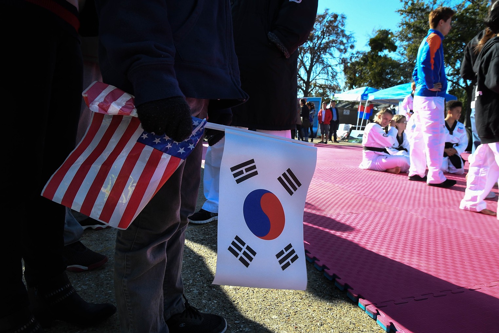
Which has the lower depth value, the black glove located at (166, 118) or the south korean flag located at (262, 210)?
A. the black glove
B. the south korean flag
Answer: A
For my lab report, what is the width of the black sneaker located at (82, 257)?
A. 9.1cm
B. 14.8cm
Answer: A
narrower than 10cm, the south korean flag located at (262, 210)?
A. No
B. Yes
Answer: A
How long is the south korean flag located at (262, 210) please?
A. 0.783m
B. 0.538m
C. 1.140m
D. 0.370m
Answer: D
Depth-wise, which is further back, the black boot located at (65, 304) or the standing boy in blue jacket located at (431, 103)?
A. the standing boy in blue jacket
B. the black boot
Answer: A
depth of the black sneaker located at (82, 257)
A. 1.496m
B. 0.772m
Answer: A
